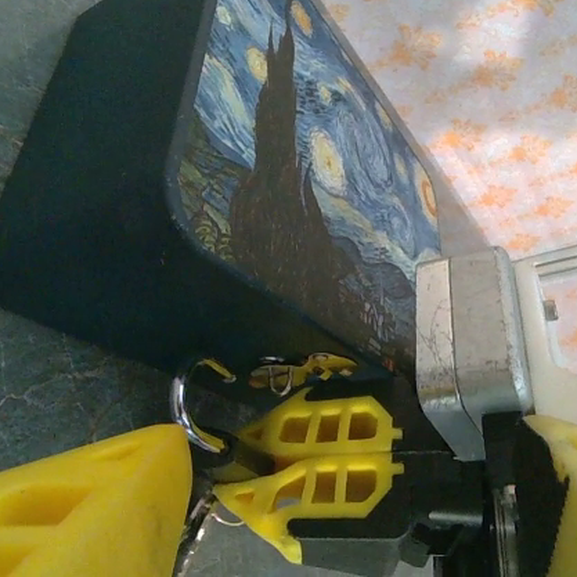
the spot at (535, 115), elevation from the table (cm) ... 11.8
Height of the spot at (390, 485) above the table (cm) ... 7.7
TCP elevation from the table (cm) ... 10.4
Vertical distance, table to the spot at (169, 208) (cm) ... 7.4
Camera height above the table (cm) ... 15.0
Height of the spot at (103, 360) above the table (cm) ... 0.0
